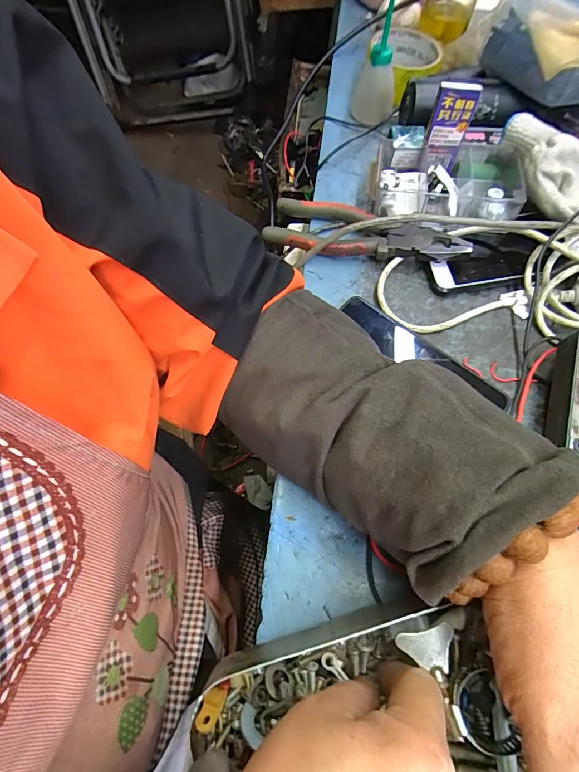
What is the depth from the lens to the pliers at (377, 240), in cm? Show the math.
Edge pixels: (263, 228), (472, 249)
Actual span parallel to the image plane ≈ 20.4 cm
Apparent span = √((472 − 263)² + (249 − 228)²) = 210 px
Focal length ≈ 390 px
Depth = focal length × actual span / apparent span = 390 × 20.4 / 210 = 37.9 cm
